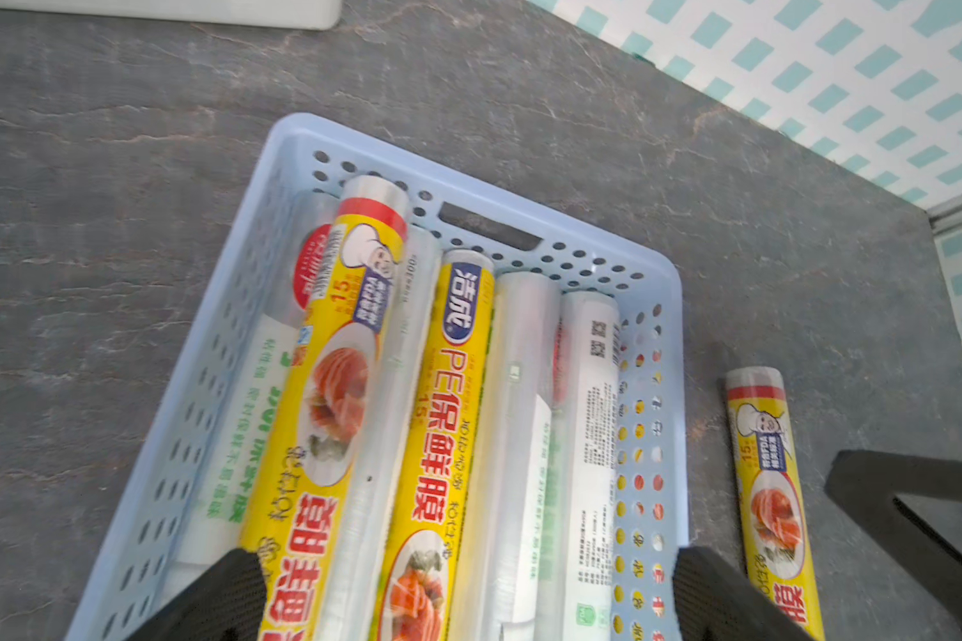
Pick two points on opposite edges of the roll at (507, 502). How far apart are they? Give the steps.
Physical size ≈ 4.3 cm
Edge pixels: (468, 498), (543, 506)
Size in the image = √((543 − 468)² + (506 − 498)²) = 75 px
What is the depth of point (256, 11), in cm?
30.8
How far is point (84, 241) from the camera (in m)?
0.246
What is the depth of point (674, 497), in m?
0.235
